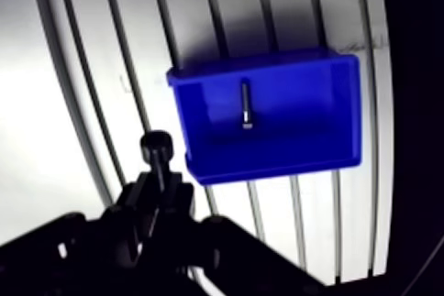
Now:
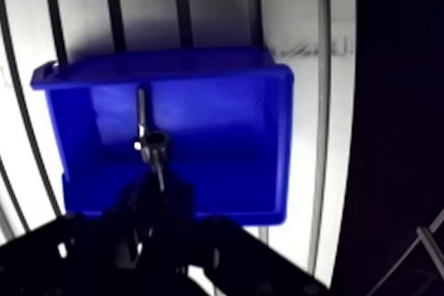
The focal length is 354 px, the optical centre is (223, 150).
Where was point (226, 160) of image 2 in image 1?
[308, 132]
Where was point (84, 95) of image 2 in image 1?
[202, 89]
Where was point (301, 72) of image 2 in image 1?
hidden
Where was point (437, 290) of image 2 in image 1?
out of view
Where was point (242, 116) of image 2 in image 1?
[317, 98]
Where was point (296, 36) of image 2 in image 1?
[348, 37]
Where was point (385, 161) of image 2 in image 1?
[415, 151]
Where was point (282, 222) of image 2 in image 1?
[358, 164]
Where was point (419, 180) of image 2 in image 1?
out of view
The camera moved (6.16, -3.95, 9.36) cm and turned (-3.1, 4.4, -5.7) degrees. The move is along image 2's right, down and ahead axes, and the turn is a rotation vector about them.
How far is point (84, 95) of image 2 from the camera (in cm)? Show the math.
In image 1: (202, 89)
Lens distortion: too large to triangulate
Depth ~ 25.3 cm
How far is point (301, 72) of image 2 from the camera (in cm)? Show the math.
In image 1: hidden, so can't triangulate
Depth ~ 25.2 cm
